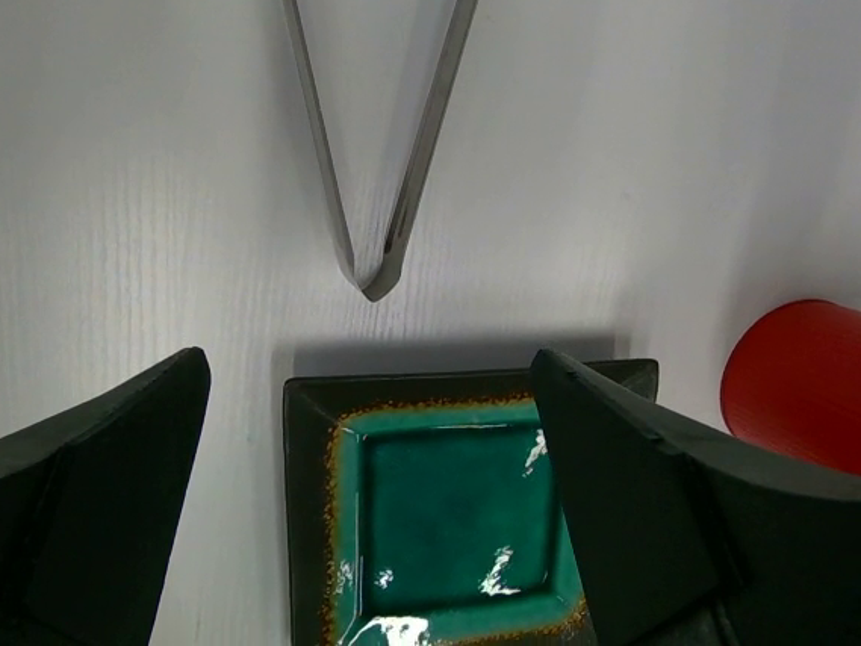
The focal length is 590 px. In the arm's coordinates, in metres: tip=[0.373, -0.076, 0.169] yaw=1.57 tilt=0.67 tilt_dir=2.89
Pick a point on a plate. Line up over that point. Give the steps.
Plate: at (428, 533)
Where the gripper would land: (318, 261)
Offset right in the image: about 0.061 m
Offset up in the image: about -0.160 m
Image right, in the arm's axes = (cos(yaw), sin(yaw)) = (cos(1.57), sin(1.57)) = (0.001, 1.000)
Image up, in the arm's axes = (-sin(yaw), cos(yaw)) = (-1.000, 0.001)
Move = offset right * image right + offset up * image up = 0.061 * (0.001, 1.000) + (-0.160) * (-1.000, 0.001) = (0.160, 0.061) m
Goal = tip + move = (0.373, -0.076) + (0.160, 0.061) = (0.533, -0.015) m
Distance to move = sqrt(0.160^2 + 0.061^2) = 0.171 m
Lined up before moving (within 0.02 m)? 0.171 >= 0.02, so no
